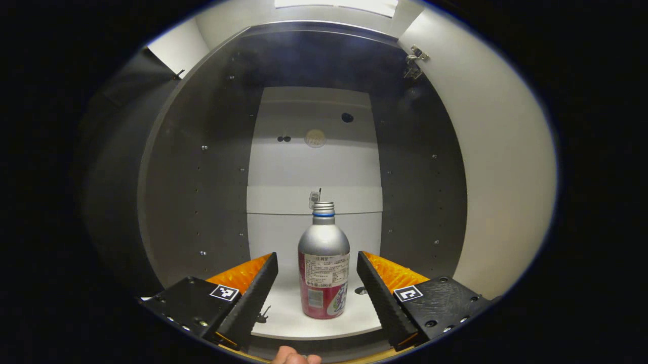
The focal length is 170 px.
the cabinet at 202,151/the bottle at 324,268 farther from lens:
the cabinet
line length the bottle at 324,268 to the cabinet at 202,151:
22.3 centimetres
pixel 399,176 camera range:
31.9 centimetres
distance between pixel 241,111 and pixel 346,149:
27.4 centimetres
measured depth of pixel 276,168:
36.5 centimetres
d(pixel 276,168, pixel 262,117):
17.1 centimetres
